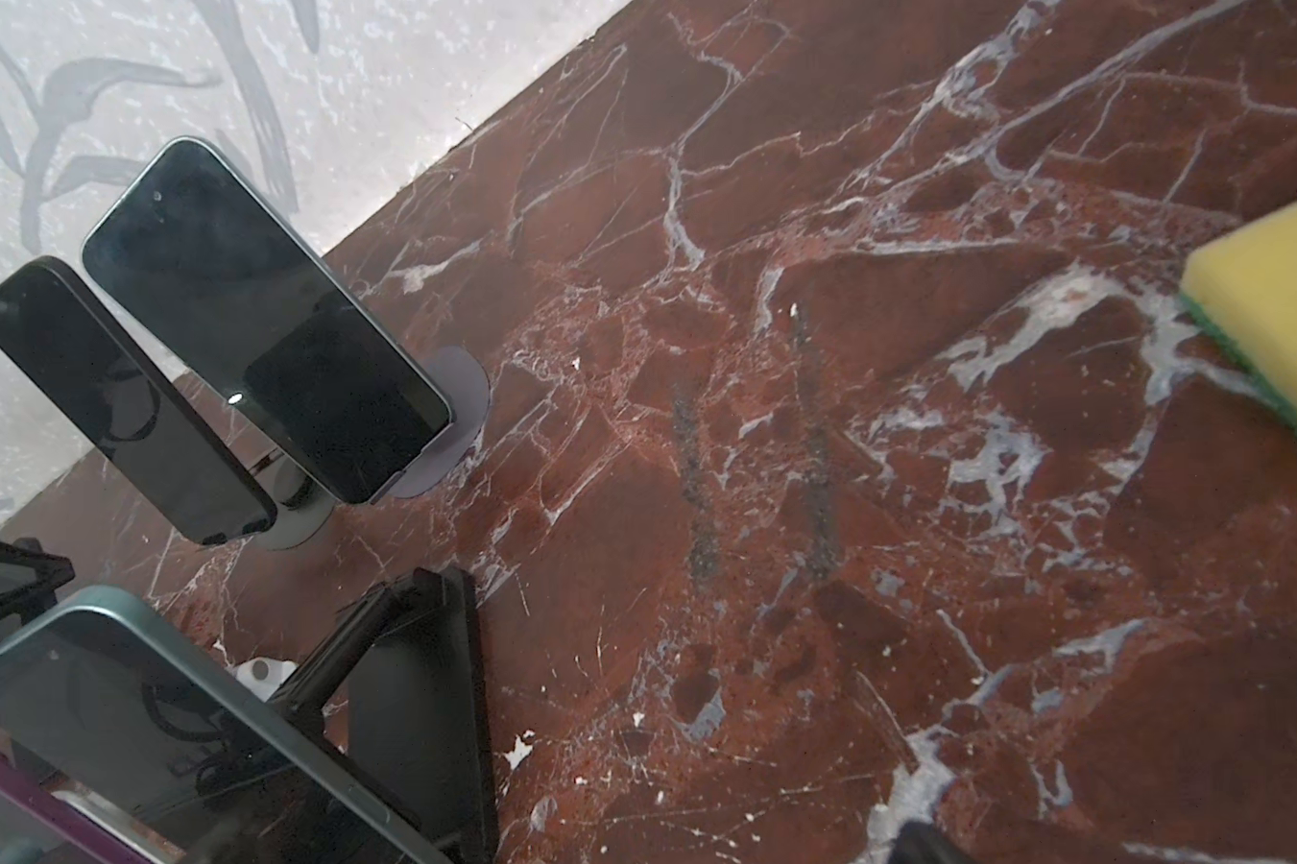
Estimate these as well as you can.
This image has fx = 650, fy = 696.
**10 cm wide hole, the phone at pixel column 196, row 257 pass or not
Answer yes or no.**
Yes.

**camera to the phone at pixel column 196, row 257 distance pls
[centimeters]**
25.8 cm.

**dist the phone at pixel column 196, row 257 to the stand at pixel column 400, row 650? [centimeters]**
17.4 cm.

